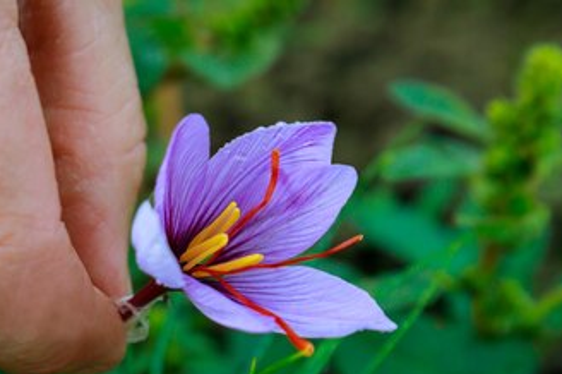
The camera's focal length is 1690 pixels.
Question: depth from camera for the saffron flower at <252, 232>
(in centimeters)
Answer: Estimated at 28.8 cm.

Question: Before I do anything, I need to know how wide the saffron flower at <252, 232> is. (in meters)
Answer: Best guess: 0.047 m.

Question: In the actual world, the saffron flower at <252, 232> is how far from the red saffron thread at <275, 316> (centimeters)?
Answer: ~2.7 cm

